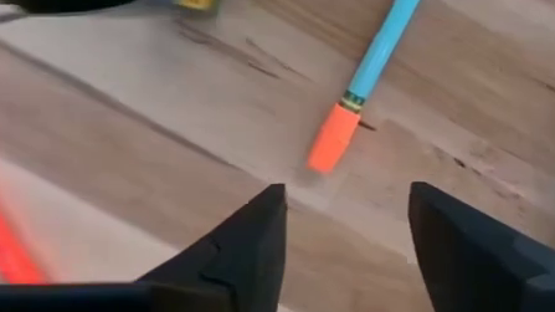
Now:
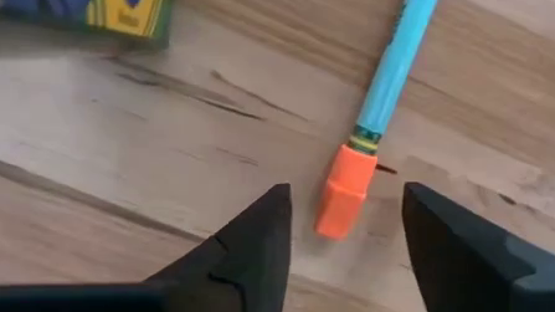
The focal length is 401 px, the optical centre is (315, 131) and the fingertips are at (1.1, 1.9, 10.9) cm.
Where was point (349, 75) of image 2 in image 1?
[346, 51]
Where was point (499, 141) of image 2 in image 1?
[458, 116]
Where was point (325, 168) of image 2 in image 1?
[321, 119]
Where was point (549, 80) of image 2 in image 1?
[504, 72]
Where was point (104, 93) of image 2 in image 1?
[170, 47]
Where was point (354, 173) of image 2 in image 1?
[341, 125]
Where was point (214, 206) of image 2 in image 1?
[236, 138]
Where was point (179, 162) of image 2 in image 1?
[215, 103]
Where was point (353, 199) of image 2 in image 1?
[339, 144]
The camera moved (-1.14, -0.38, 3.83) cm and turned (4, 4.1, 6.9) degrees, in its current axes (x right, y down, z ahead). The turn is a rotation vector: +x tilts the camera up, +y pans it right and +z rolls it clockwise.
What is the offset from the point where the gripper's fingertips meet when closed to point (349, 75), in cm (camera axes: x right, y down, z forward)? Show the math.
In image 1: (346, 51)
Lens distortion: small
Without the rotation = (346, 51) rotated by (-4, -4.1, -6.9) degrees = (309, 78)
Disparity in x = 309 - 349 = -40 px
Pixels from centre = 309 - 315 = -6 px
Depth = (focal length * move right - pixels from centre * move ahead) / disparity = (401 * (-1.14) - (-6) * 3.83) / (-40) = (-457.14 - (-22.98)) / (-40) = -434.16 / (-40) = 10.9 cm
Right of the camera = (x - centre x) * depth / focal length = (349 - 315) * 10.9 / 401 = 0.9 cm
Down from the camera = (y - centre y) * depth / focal length = (75 - 131) * 10.9 / 401 = -1.5 cm
Offset = (right, down, depth) - fingertips = (0.9, -1.5, 10.9) - (1.1, 1.9, 10.9) = (-0.2, -3.4, 0.0) cm
Between the fingers? no
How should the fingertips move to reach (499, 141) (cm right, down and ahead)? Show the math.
In image 1: (458, 116)
Lens distortion: small
Without the rotation = (458, 116) rotated by (-4, -4.1, -6.9) degrees = (425, 129)
Disparity in x = 425 - 499 = -74 px
Pixels from centre = 425 - 315 = 110 px
Depth = (focal length * move right - pixels from centre * move ahead) / disparity = (401 * (-1.14) - 110 * 3.83) / (-74) = (-457.14 - 421.3) / (-74) = -878.44 / (-74) = 11.9 cm
Right of the camera = (x - centre x) * depth / focal length = (499 - 315) * 11.9 / 401 = 5.5 cm
Down from the camera = (y - centre y) * depth / focal length = (141 - 131) * 11.9 / 401 = 0.3 cm
Offset = (right, down, depth) - fingertips = (5.5, 0.3, 11.9) - (1.1, 1.9, 10.9) = (4.4, -1.6, 1.0) cm
Between the fingers? maybe
